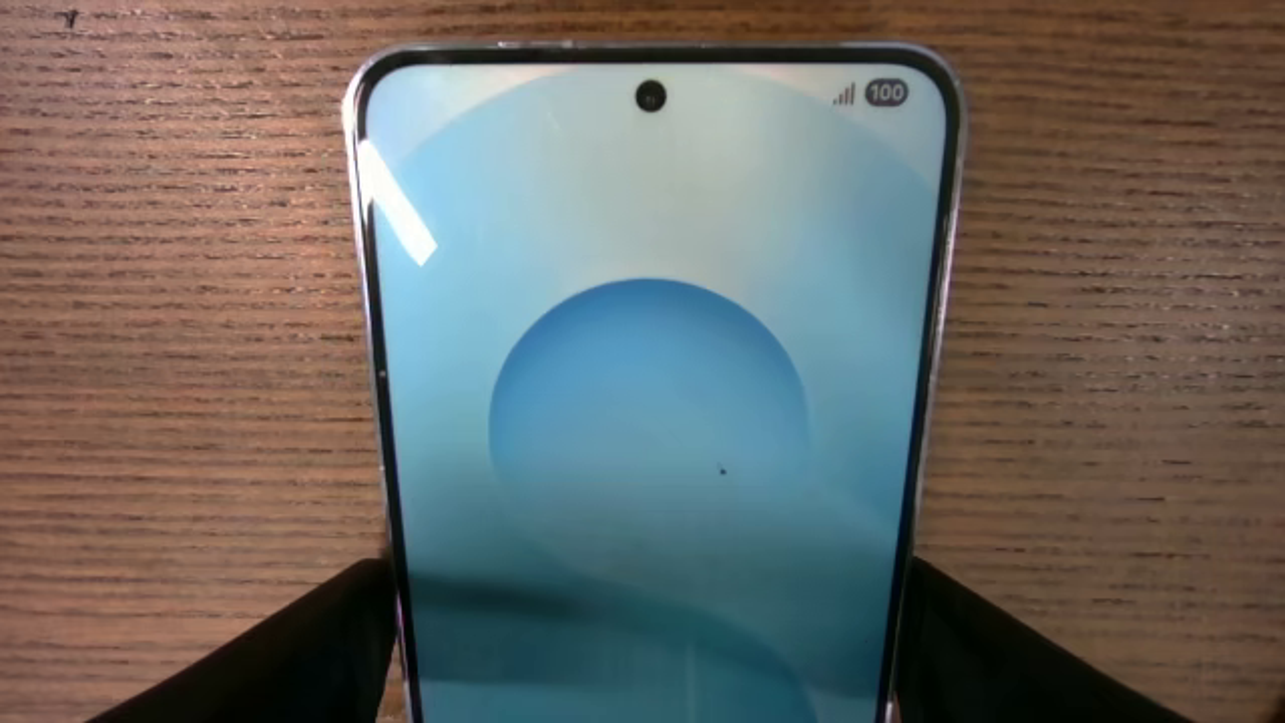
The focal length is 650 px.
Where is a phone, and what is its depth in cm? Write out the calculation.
Location: (653, 217)
Opposite edges: (374, 383), (932, 383)
Size in the image = 932 - 374 = 558 px
True size: about 7.0 cm
Distance from the camera = focal length * true size / size in the image = 650 * 7.0 / 558 = 8.2 cm
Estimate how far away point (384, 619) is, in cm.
9.1
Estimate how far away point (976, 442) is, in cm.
9.5
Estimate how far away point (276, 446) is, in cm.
9.6
